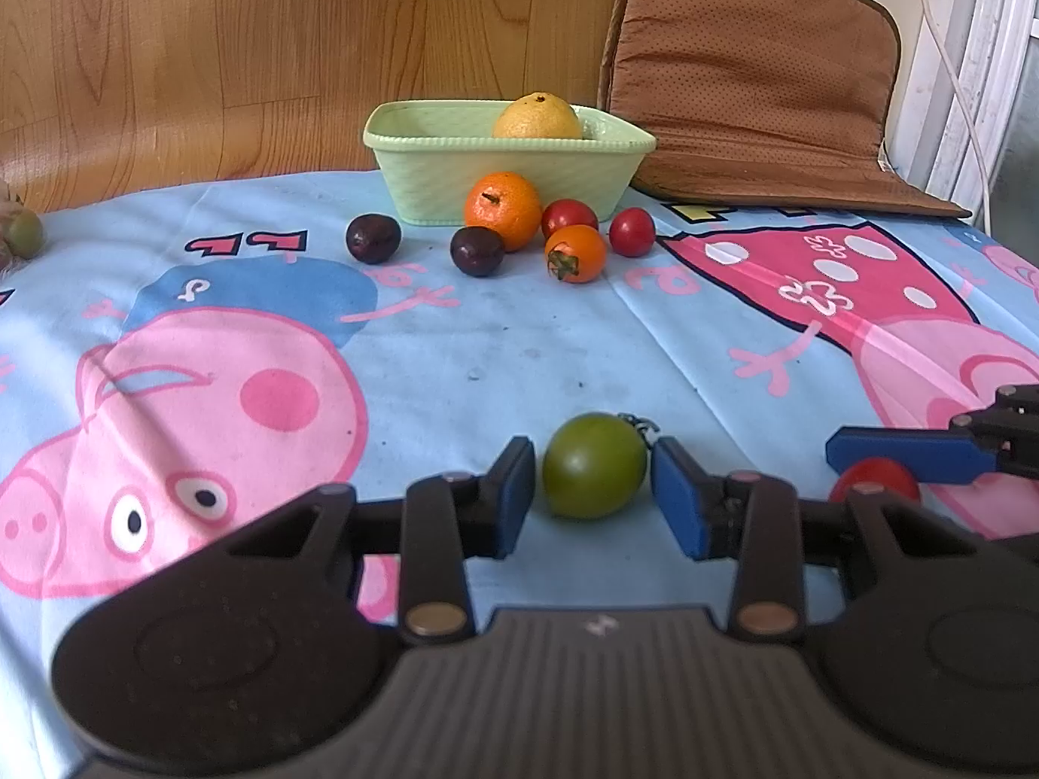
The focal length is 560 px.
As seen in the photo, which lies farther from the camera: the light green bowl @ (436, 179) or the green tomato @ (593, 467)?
the light green bowl

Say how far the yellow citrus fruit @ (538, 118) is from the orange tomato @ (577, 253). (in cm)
16.8 cm

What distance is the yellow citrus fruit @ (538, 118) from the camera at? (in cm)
37.4 cm

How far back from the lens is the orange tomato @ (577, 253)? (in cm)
25.3 cm

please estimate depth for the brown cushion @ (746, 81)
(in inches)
20.0 in

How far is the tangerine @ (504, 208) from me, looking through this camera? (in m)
0.269 m

